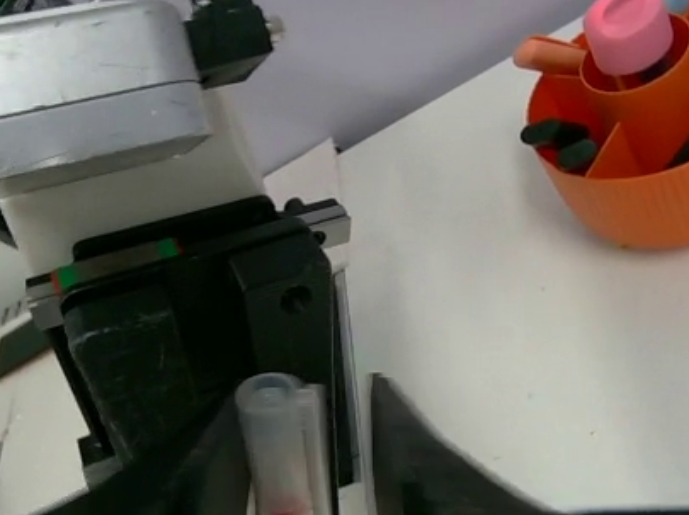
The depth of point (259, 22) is 124 mm.
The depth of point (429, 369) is 501 mm.
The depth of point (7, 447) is 769 mm.
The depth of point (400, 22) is 641 mm.
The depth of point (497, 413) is 449 mm.
